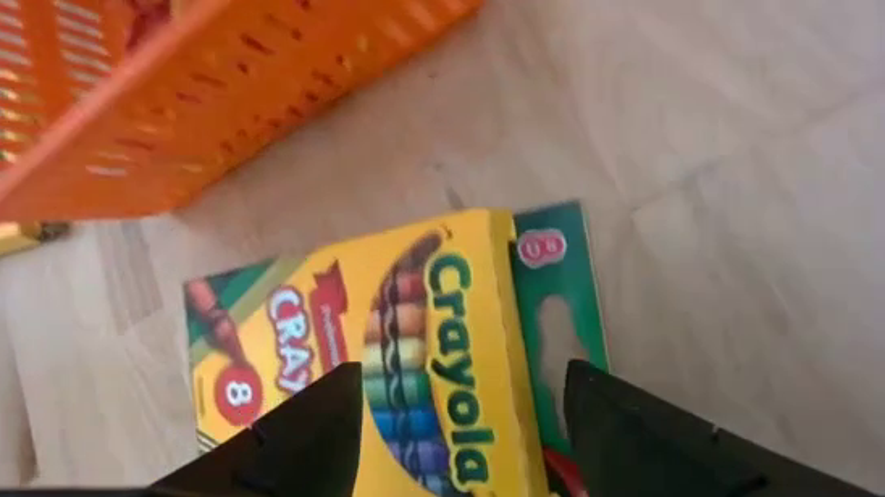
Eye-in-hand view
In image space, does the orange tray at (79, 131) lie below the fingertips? No.
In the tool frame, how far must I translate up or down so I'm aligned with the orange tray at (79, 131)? Up by 49 millimeters.
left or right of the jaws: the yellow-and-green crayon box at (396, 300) Left.
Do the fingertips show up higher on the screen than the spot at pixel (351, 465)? Yes.
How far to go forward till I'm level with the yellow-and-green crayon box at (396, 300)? 18 millimeters.
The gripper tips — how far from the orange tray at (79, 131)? 95 millimeters.
